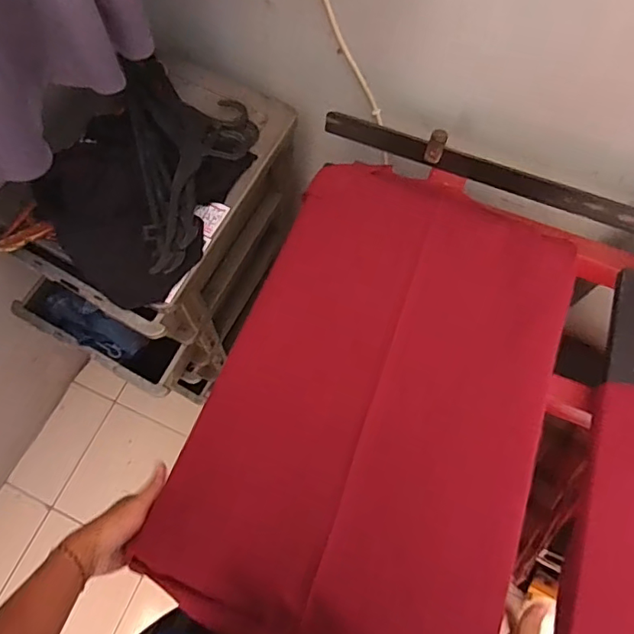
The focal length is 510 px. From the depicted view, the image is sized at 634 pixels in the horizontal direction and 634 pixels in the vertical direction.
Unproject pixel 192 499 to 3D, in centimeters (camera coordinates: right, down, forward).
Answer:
(-15.1, 21.4, 62.6)

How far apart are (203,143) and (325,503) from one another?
1.925ft

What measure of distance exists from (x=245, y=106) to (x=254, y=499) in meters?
0.643

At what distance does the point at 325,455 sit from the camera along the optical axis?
2.092 feet

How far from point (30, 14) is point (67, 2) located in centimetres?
3.7

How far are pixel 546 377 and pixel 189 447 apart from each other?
0.480m

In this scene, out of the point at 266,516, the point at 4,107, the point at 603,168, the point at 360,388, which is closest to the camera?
the point at 4,107

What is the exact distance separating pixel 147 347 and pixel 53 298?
0.231m

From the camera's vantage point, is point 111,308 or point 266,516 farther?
point 111,308

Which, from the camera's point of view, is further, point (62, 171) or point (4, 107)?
point (62, 171)

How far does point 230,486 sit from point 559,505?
2.134ft

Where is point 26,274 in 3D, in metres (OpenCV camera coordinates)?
(-0.749, -0.113, 1.270)

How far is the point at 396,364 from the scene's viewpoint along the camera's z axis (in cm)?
69.2

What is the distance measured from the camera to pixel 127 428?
62.01 inches

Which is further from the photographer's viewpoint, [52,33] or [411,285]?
[411,285]

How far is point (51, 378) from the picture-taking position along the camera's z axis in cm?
151.7

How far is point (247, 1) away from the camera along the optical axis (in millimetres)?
840

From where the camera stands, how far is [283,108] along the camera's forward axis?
0.888m

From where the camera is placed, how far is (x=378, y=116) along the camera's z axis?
94.4 centimetres

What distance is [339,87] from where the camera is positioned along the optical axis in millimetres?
930

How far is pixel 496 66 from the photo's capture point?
2.519ft

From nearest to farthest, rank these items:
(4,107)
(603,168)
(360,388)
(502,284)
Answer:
1. (4,107)
2. (360,388)
3. (502,284)
4. (603,168)

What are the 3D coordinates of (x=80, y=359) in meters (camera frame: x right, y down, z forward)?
(-0.741, 0.126, 1.574)
